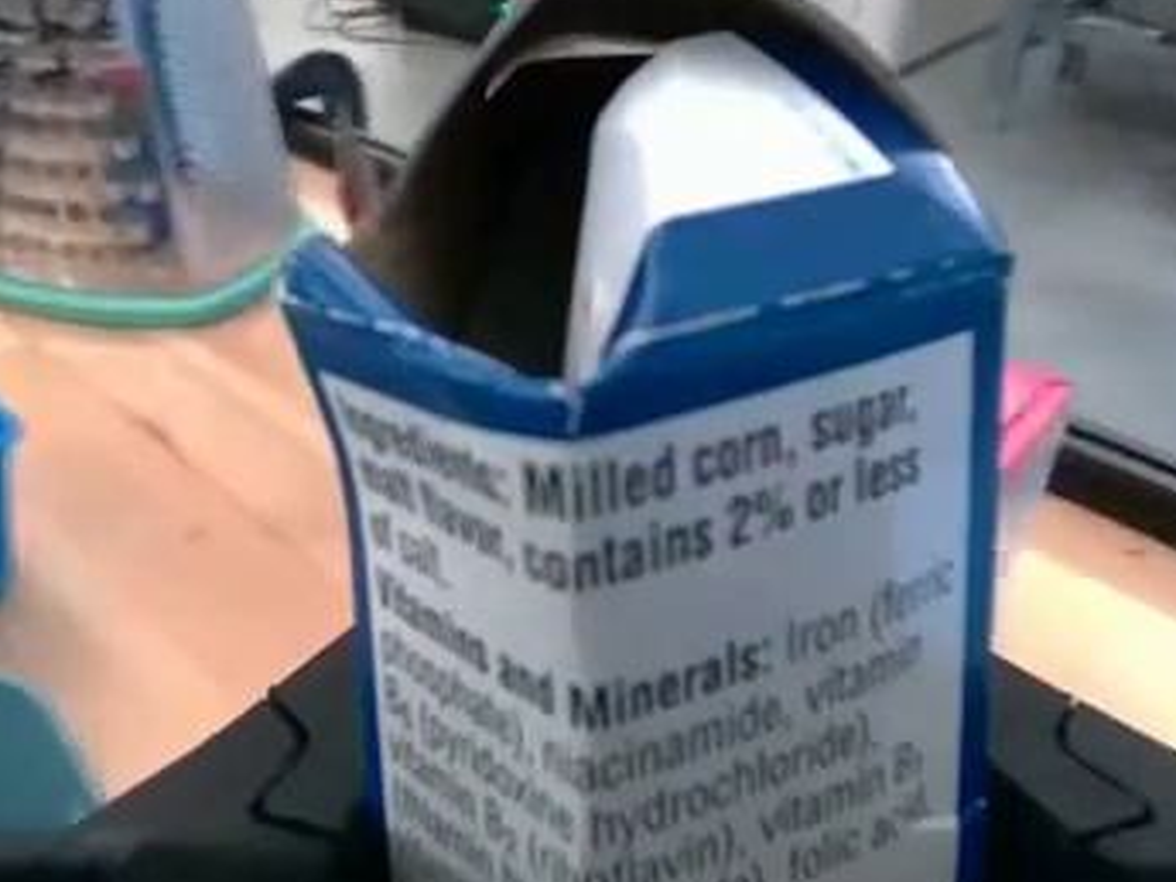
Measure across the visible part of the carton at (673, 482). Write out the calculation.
Actual size ≈ 3.3 cm
Endpoints: (343, 469), (995, 495)
Size in the image = sqrt((995 - 343)^2 + (495 - 469)^2) = 653 px
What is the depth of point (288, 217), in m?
0.503
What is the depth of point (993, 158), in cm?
281.1
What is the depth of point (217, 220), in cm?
46.3
